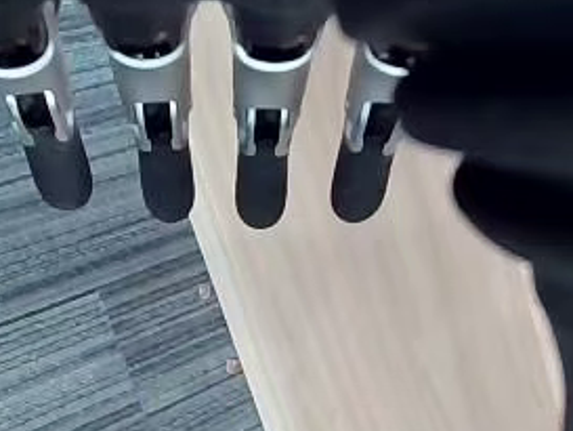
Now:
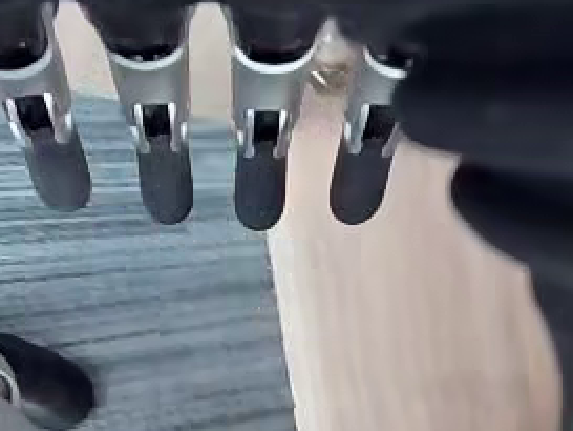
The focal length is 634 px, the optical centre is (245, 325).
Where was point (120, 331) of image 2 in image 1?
[13, 168]
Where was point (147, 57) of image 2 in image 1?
on the gripper
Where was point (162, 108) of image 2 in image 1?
on the gripper
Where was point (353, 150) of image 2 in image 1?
on the gripper
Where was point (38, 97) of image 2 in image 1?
on the gripper
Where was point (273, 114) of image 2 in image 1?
on the gripper
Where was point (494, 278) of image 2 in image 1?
hidden
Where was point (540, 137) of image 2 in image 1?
on the gripper
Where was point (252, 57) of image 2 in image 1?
on the gripper
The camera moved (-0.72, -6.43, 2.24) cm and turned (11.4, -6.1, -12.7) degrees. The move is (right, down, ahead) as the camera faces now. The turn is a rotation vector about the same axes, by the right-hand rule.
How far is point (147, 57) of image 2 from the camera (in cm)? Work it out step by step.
Match in image 1: it moves with the camera, so can't triangulate
Depth by eye ~ 12.2 cm
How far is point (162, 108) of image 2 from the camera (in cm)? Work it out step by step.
Match in image 1: it moves with the camera, so can't triangulate
Depth by eye ~ 14.1 cm
